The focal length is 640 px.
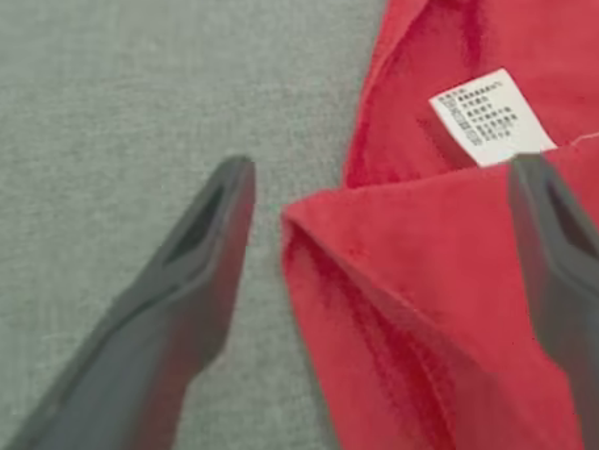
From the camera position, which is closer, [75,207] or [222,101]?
[75,207]

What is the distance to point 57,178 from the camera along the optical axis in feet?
0.605

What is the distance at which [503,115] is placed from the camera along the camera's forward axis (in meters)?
0.173

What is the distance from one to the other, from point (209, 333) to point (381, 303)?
0.062 meters

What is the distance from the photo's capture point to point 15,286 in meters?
0.163

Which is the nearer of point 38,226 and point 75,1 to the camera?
point 38,226

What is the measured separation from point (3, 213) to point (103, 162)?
0.029 meters

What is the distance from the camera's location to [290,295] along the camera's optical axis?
15.7 cm

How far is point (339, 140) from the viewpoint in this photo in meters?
0.191

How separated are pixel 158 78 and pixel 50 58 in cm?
3.9

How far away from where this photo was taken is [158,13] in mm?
238

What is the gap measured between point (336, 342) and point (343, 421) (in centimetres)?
1.8

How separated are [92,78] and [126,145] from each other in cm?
3.6

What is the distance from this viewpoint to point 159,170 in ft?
0.605

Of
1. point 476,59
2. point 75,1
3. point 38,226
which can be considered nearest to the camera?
point 38,226

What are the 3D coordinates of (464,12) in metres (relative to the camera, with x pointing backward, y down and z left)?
(-0.219, -0.077, -0.060)

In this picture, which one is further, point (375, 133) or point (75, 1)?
point (75, 1)

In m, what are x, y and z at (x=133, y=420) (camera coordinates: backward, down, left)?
(-0.071, 0.020, 0.017)

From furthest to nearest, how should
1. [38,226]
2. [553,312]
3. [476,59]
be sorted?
[476,59]
[38,226]
[553,312]

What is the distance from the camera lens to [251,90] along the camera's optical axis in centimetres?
20.6

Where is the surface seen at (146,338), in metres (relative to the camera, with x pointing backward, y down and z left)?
(-0.078, 0.013, 0.018)

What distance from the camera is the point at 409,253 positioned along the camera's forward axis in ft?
0.485
